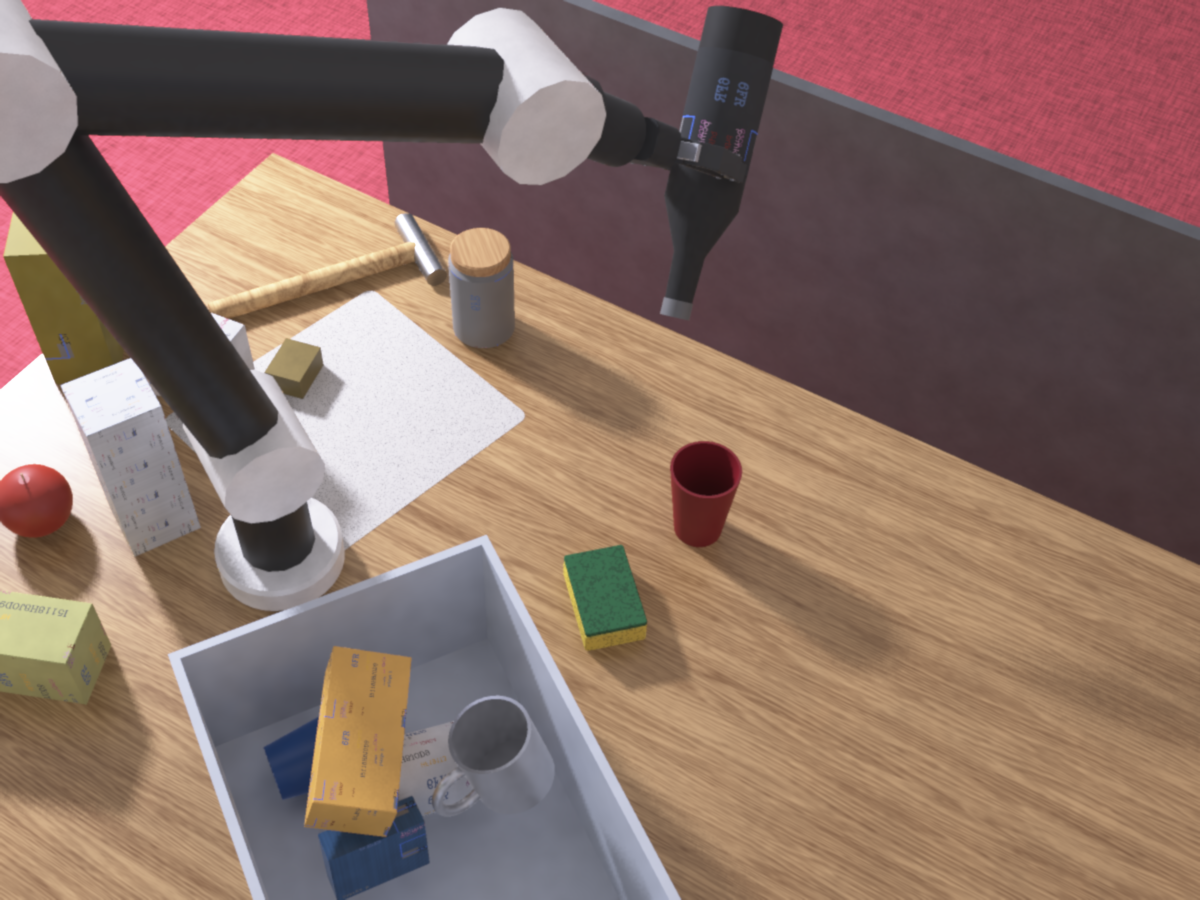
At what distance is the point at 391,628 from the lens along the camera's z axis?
53.45 inches

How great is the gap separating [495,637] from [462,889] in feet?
0.804

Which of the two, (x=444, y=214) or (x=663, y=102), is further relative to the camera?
(x=444, y=214)

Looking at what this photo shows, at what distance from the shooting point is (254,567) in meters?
1.459

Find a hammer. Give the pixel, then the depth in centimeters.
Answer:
(341, 273), 174.4 centimeters

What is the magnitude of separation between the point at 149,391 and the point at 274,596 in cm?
23.8

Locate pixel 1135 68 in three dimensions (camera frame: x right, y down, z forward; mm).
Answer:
(1196, -852, 3195)

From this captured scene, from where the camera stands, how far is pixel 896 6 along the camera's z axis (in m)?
3.315

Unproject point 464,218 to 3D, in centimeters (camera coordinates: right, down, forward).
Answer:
(-20.7, -35.4, 218.9)

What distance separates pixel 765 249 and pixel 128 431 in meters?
0.889

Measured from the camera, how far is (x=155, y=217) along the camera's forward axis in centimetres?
280.2

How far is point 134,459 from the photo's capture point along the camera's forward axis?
1.403m

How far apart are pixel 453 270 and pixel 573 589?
0.407 meters

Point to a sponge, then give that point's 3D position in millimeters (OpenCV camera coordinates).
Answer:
(604, 597), at (5, 150, 1451)

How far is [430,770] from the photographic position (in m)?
1.249

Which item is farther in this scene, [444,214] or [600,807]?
[444,214]

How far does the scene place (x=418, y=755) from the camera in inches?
49.27

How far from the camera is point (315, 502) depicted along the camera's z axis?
1.512 metres

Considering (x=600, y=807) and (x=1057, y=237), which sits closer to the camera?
(x=600, y=807)
